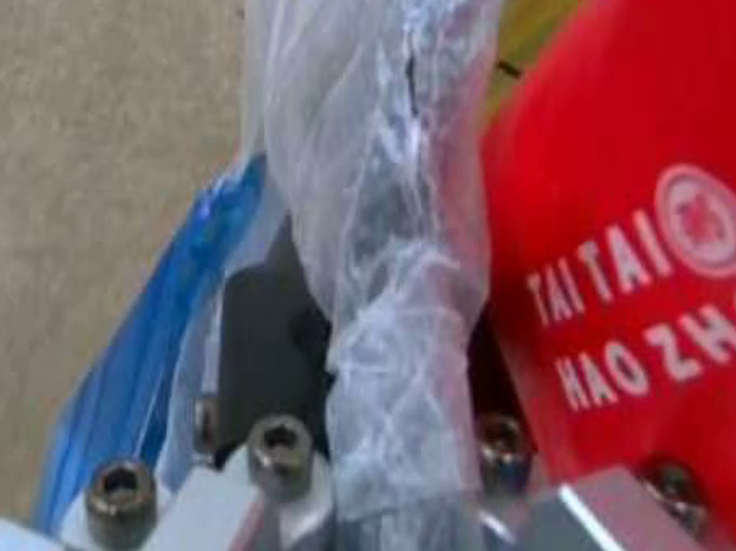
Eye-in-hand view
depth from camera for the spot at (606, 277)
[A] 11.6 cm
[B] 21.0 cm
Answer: A
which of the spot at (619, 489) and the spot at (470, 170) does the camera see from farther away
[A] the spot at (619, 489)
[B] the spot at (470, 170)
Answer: B
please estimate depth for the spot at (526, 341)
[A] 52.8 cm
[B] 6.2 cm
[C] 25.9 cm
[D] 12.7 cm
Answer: D
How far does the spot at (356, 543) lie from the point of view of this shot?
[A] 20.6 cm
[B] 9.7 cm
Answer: B
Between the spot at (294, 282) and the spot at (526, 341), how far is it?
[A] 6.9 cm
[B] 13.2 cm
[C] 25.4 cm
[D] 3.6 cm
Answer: D
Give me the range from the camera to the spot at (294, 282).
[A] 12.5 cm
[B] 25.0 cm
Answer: A
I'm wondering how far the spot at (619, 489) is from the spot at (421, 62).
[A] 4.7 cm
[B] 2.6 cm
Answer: A
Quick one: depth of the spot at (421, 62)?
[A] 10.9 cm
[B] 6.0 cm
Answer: A
